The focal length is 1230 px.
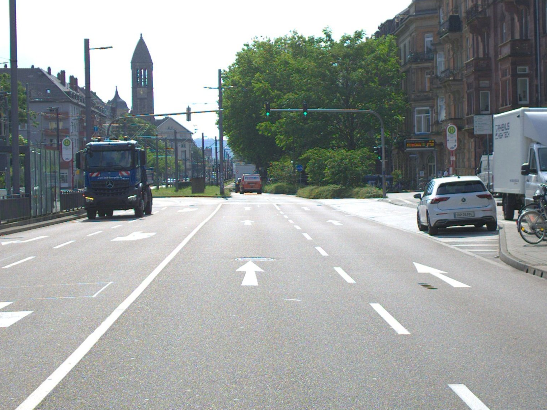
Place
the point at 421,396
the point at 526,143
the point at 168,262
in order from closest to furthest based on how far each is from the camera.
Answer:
the point at 421,396
the point at 168,262
the point at 526,143

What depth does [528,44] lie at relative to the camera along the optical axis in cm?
6901

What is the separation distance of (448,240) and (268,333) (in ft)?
59.7

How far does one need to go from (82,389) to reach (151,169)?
45.0m

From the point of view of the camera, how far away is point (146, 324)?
43.4ft

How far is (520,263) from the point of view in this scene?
21.7 m

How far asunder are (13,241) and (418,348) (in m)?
23.5

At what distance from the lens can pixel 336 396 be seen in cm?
901

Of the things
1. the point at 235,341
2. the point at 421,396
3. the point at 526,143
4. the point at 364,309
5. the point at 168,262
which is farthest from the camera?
the point at 526,143

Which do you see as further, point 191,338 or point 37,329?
point 37,329

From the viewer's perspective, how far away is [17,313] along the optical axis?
14.7 meters

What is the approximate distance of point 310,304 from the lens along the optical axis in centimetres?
1571

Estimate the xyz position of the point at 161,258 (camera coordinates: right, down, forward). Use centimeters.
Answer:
(-218, 105, 2404)

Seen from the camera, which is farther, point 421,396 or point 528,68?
point 528,68

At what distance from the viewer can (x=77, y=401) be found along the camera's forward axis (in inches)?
345

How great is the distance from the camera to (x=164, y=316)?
1402 cm

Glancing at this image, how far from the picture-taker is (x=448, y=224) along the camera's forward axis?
31.9 metres

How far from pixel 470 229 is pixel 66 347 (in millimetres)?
23945

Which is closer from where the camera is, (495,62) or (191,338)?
(191,338)

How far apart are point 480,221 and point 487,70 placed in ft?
163

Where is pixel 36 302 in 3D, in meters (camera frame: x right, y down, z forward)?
(-3.13, 1.28, 16.21)

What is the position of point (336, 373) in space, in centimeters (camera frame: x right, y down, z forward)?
(52, 137, 1008)

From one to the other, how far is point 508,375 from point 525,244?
53.7 feet
